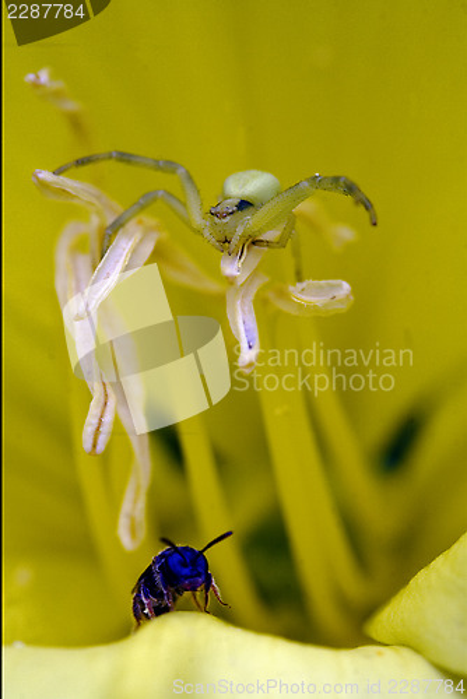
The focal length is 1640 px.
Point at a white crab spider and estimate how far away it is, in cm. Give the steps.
Location: (234, 210)
Endpoints: (55, 174), (374, 215)
Size in the image = sqrt((374 - 55)**2 + (215 - 174)**2) = 322 px
Real size ~ 1.8 cm
Depth = focal length * real size / size in the image = 1640 * 1.8 / 322 = 9.2 cm
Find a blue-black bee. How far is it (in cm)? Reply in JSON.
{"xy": [174, 579], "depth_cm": 8.4}
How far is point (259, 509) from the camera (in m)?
0.103
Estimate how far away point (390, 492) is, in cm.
10.1
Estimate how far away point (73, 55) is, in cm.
10.2
